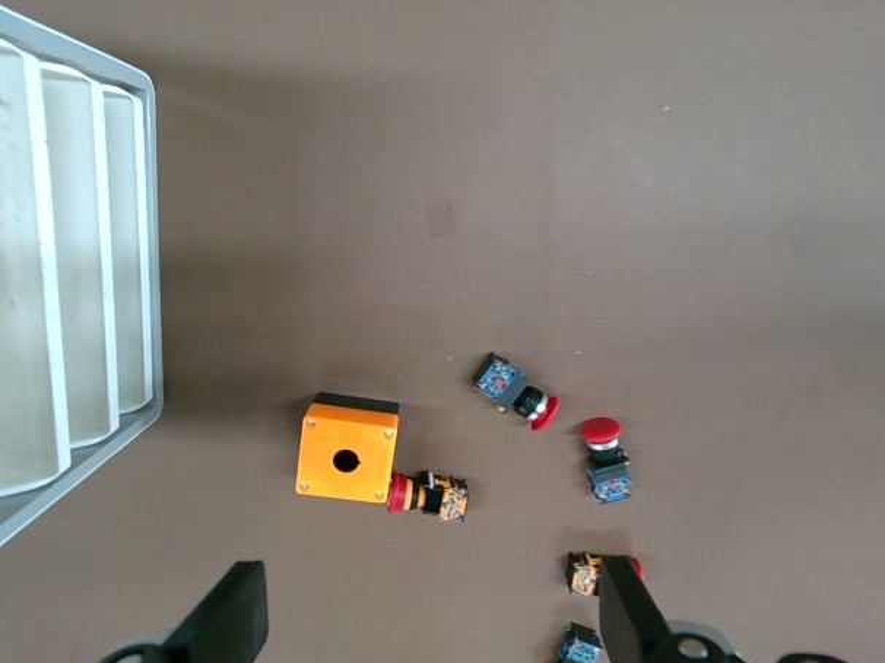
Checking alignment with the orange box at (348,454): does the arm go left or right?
left
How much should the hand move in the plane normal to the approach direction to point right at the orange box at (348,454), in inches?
3.8 inches left, 2.0 inches down
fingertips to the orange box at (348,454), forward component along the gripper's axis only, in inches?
12.5 inches
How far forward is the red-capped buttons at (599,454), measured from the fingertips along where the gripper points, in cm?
37.1 centimeters
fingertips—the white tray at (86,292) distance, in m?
0.359 meters
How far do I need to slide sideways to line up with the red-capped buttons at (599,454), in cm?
13.1 centimeters right
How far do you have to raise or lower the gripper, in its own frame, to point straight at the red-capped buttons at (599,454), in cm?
6.4 centimeters down
